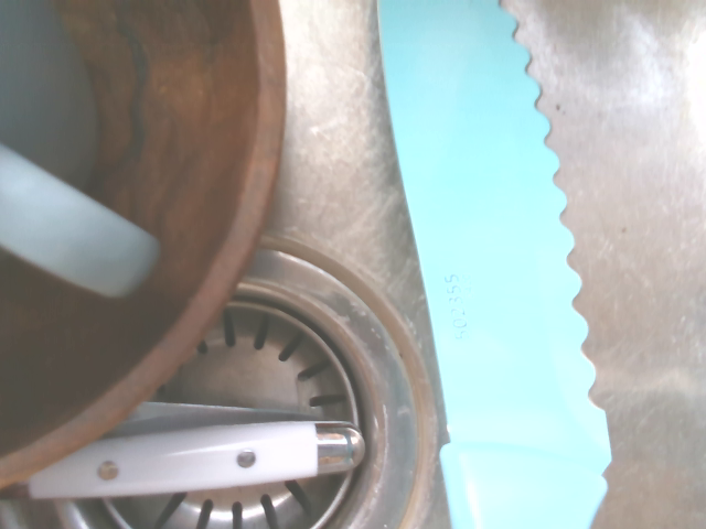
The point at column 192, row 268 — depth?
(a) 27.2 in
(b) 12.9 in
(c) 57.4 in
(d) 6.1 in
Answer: (d)
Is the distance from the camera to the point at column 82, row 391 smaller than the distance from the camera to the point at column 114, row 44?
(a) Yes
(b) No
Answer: (a)
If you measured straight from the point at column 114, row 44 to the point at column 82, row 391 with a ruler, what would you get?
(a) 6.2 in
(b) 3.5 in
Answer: (b)
